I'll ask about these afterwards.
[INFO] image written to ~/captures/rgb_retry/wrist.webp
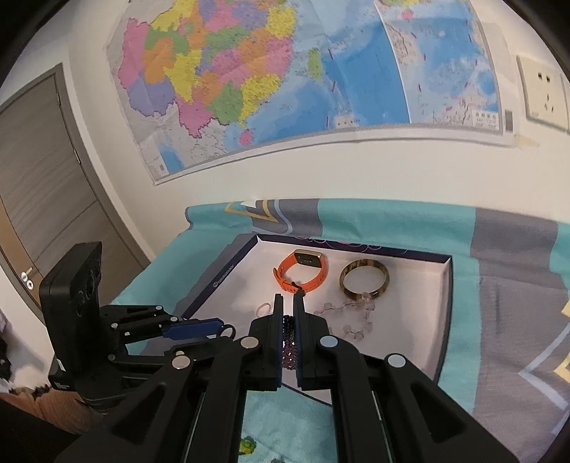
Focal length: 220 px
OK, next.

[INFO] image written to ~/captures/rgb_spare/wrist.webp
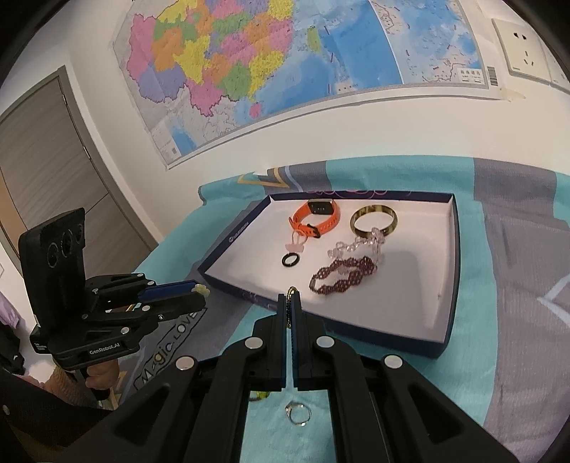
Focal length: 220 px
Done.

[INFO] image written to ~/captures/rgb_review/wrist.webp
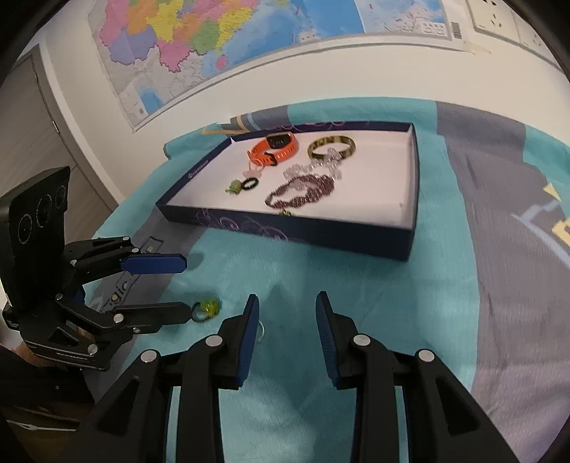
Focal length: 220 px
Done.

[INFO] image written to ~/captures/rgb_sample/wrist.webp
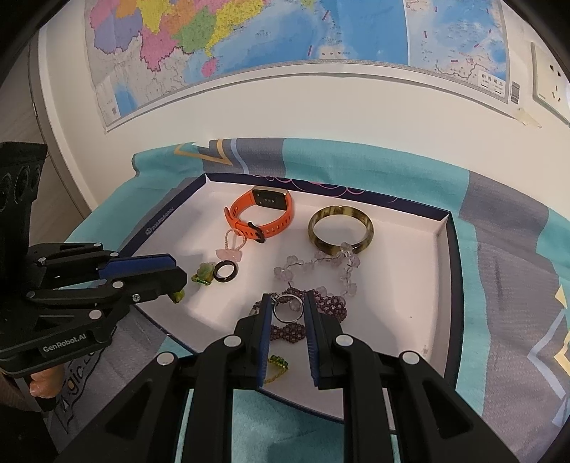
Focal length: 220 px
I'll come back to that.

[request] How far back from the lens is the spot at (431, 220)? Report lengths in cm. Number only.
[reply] 17.8
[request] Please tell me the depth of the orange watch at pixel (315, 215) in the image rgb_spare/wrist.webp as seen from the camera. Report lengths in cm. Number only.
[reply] 32.9
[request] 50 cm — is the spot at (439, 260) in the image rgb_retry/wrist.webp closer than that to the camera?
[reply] Yep
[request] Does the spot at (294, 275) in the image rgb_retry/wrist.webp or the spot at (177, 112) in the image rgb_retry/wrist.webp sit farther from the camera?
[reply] spot at (177, 112) in the image rgb_retry/wrist.webp
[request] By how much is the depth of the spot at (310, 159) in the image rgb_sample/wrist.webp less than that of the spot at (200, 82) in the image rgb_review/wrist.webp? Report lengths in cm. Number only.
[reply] 10.4
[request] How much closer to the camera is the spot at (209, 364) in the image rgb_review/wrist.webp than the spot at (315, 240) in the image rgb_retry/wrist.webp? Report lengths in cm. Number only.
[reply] 24.4
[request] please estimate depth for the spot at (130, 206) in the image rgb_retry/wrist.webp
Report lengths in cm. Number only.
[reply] 105.6
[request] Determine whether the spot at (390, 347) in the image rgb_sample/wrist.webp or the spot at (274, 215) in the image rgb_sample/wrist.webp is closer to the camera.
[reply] spot at (390, 347) in the image rgb_sample/wrist.webp
